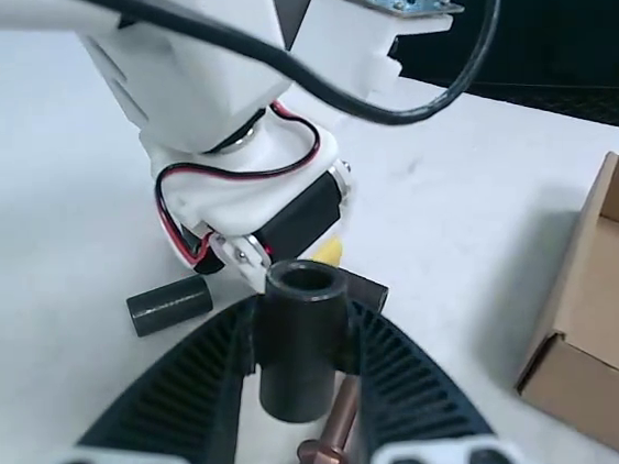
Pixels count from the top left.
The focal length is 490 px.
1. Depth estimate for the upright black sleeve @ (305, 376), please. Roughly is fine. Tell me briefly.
The upright black sleeve @ (305, 376) appears at a camera distance of 11 centimeters.
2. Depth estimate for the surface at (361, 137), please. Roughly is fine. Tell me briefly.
The surface at (361, 137) appears at a camera distance of 38 centimeters.
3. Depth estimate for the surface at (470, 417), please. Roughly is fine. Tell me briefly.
The surface at (470, 417) appears at a camera distance of 9 centimeters.
